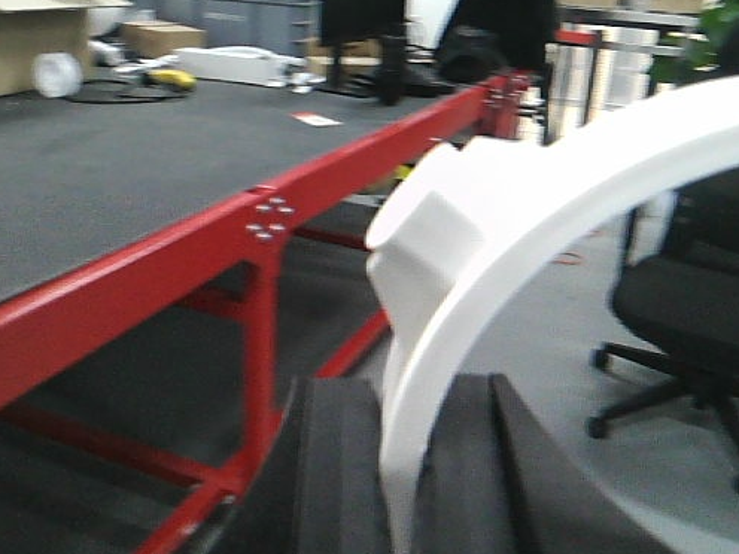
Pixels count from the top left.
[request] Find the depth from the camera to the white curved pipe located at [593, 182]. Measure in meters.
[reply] 0.09 meters
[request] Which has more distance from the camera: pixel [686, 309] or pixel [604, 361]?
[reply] pixel [604, 361]
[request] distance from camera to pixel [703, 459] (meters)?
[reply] 2.17 meters
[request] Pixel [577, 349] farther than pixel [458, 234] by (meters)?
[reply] 2.62 meters
